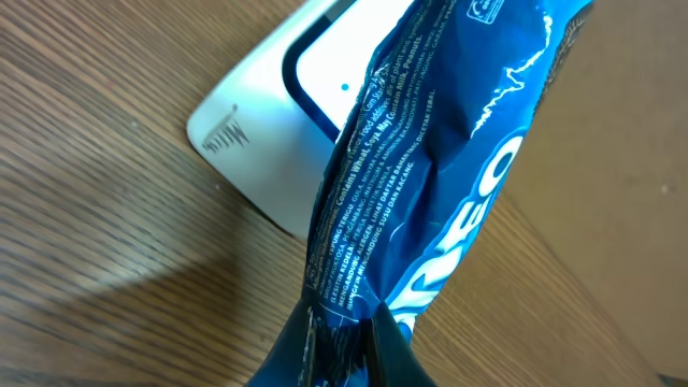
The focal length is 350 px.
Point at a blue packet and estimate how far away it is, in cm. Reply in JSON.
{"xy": [469, 57], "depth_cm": 7.0}
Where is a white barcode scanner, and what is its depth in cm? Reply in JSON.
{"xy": [269, 119], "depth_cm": 14.6}
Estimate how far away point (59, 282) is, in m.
0.140
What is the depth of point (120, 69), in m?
0.165
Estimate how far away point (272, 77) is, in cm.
14.1
